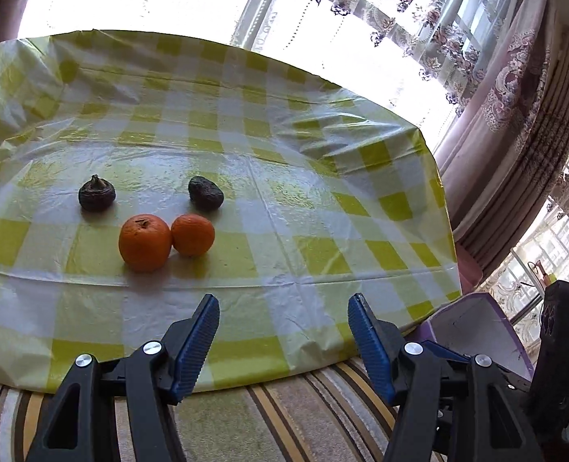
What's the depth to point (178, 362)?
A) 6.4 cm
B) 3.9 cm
A
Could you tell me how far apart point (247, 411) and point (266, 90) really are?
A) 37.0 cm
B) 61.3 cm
B
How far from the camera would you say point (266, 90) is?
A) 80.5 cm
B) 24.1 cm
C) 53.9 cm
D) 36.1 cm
C
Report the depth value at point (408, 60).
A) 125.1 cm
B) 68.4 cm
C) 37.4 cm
B
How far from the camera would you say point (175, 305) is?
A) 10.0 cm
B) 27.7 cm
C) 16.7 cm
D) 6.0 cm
C
